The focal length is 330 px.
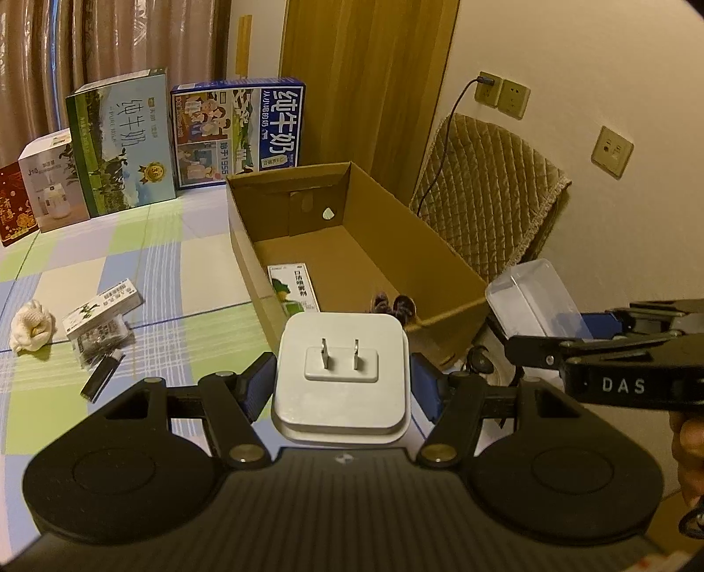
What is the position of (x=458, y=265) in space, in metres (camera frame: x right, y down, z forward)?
(0.133, -0.017, 0.365)

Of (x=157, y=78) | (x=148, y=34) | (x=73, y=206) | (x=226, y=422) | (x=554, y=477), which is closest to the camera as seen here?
(x=554, y=477)

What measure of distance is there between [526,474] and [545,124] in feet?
2.709

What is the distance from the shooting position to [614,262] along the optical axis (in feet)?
1.786

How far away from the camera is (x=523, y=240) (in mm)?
680

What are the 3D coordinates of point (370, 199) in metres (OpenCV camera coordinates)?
(0.042, -0.126, 0.505)

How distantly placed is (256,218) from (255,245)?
4.7 cm

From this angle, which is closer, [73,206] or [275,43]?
[73,206]

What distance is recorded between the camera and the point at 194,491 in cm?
4.6

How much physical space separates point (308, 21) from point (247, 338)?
689 millimetres

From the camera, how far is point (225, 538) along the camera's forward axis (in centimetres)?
3.7

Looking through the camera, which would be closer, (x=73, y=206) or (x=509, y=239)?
(x=73, y=206)

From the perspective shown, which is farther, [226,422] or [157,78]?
[157,78]

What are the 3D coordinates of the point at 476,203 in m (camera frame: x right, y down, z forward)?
(0.345, -0.199, 0.793)

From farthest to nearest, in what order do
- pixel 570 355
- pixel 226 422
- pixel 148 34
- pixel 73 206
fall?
1. pixel 148 34
2. pixel 73 206
3. pixel 570 355
4. pixel 226 422

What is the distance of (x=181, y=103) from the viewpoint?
52.5cm

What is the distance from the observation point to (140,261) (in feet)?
1.556

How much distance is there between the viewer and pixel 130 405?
7.4 centimetres

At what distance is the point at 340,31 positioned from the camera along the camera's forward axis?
0.627 m

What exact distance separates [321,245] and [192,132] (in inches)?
14.37

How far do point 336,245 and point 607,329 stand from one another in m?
0.451

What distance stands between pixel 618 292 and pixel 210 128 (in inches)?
37.34

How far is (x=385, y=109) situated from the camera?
83.8 cm
